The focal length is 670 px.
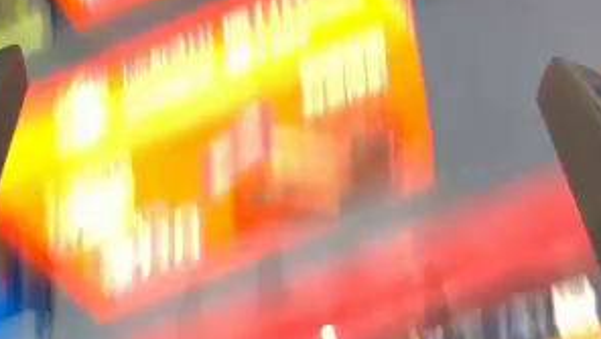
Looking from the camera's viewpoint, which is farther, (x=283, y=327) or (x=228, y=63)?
(x=283, y=327)

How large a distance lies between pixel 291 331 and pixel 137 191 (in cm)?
10.3

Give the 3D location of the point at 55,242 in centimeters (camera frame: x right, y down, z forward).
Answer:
(-10.1, 3.1, 27.9)

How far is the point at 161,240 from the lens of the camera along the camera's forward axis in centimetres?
30.2

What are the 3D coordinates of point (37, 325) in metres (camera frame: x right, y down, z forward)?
(-0.122, 0.073, 0.315)

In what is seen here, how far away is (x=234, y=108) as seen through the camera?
0.255 metres

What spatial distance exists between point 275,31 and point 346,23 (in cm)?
2.6

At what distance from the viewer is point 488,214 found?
1.025 feet

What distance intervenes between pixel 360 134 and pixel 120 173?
0.336 feet

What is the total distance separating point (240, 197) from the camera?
29.8cm

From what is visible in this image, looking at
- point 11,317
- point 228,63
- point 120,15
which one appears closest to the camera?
point 228,63

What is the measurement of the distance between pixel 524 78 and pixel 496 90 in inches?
0.59

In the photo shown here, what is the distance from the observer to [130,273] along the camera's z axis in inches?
12.38

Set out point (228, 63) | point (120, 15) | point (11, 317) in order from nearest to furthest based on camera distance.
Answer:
point (228, 63)
point (11, 317)
point (120, 15)

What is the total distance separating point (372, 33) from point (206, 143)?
0.248 feet

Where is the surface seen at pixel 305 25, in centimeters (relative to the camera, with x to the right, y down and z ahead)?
(0.2, -5.2, 24.4)

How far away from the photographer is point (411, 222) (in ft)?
1.010

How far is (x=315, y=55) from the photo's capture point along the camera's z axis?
248mm

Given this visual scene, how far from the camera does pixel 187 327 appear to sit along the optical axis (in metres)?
0.307

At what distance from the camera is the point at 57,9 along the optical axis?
1.470 ft

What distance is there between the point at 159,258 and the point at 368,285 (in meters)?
0.096

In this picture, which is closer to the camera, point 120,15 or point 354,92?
point 354,92
